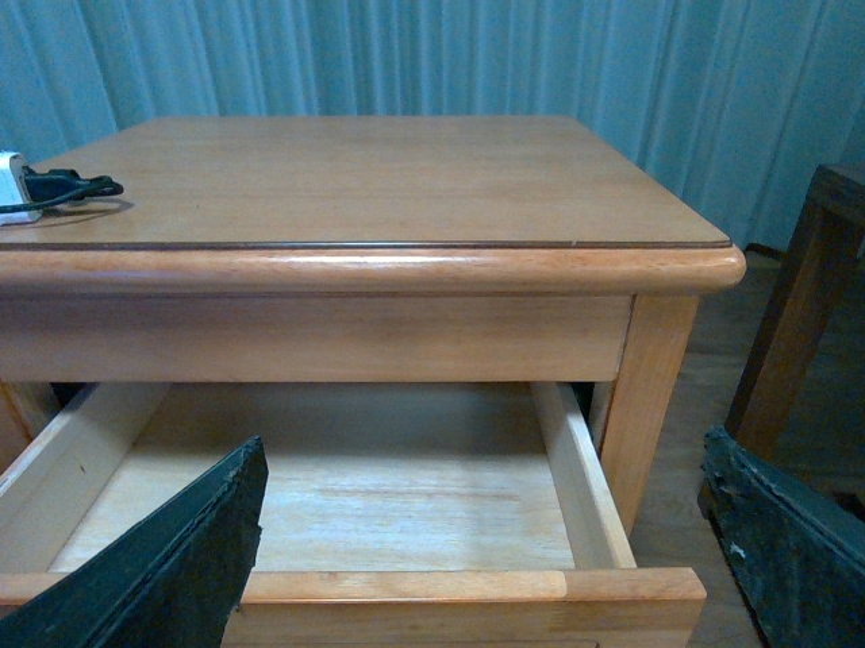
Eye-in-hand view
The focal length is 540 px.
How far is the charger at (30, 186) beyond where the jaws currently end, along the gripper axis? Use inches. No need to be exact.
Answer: 9
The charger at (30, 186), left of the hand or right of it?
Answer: left
